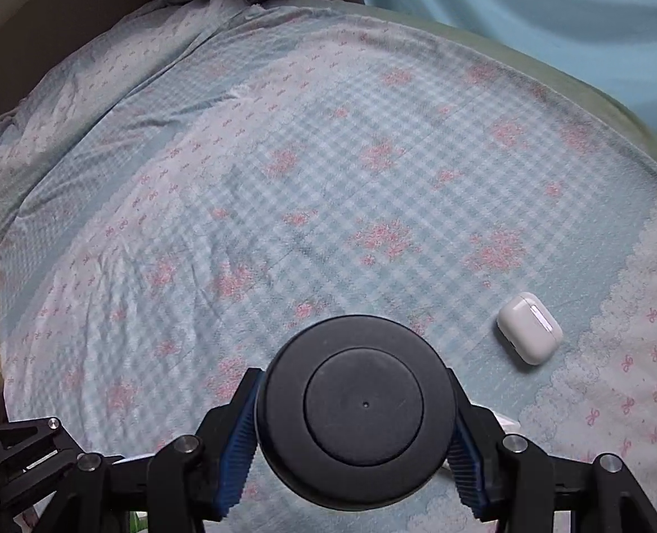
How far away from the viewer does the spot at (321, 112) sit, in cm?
Maybe 42.8cm.

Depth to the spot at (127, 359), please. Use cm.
Around 33.9cm.

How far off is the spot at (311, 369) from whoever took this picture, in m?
Its depth is about 0.081m.

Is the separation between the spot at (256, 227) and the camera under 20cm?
No.

